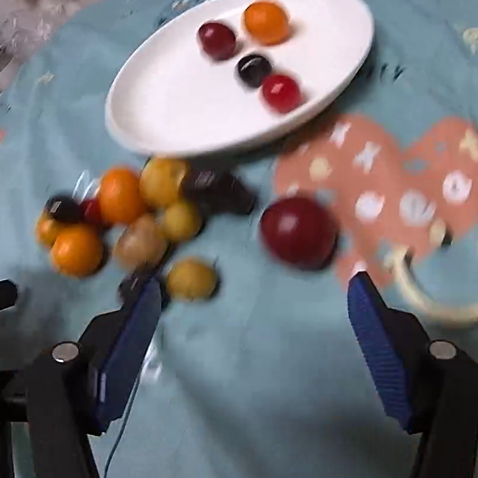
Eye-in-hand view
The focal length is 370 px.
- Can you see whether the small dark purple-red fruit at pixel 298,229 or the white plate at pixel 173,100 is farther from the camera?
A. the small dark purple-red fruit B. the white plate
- B
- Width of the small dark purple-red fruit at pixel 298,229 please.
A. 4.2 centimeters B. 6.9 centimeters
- A
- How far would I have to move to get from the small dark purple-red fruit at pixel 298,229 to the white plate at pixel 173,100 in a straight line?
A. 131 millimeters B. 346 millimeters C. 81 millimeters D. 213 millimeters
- D
